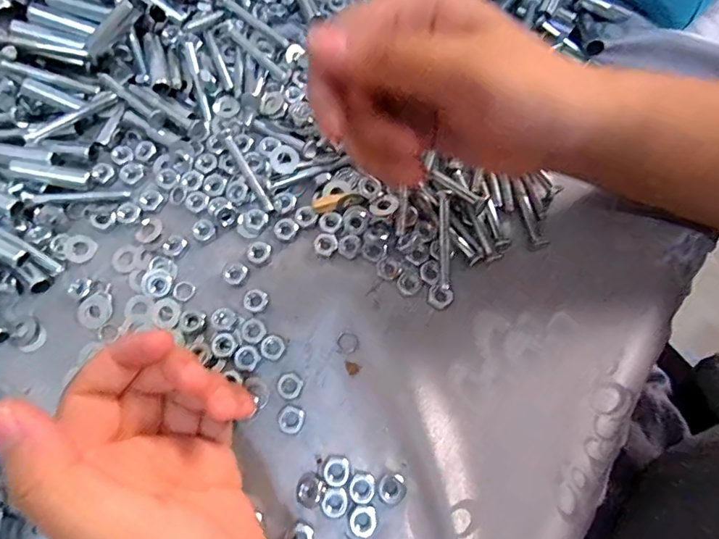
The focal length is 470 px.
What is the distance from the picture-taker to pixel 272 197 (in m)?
0.270

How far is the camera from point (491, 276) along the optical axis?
0.858 ft

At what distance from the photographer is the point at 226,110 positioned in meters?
0.292

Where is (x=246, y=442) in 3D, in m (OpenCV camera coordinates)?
(-0.057, 0.087, 0.235)

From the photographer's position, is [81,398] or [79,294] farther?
[79,294]

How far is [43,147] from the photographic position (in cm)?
27.1

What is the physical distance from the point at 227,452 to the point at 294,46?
244 millimetres

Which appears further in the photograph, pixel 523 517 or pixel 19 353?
pixel 19 353

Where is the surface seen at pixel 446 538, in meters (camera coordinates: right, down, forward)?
(0.041, 0.127, 0.220)

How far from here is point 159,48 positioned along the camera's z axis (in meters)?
0.290

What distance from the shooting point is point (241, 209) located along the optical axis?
27.3 centimetres

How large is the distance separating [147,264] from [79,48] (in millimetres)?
142

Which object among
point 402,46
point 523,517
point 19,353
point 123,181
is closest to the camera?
point 402,46

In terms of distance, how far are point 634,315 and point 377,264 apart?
5.72 inches

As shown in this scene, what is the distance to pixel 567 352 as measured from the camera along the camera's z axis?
252mm

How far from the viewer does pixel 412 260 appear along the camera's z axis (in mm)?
262

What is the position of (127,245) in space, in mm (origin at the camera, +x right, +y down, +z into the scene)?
(-132, -14, 266)

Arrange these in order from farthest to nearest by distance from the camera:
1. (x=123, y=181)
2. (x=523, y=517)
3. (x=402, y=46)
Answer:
(x=123, y=181) > (x=523, y=517) > (x=402, y=46)

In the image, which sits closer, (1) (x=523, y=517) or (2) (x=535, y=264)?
(1) (x=523, y=517)

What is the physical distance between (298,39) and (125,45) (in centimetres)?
10.7

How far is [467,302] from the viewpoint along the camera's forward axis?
25.7 centimetres

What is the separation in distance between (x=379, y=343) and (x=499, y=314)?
0.225 feet

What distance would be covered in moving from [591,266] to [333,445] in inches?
6.88
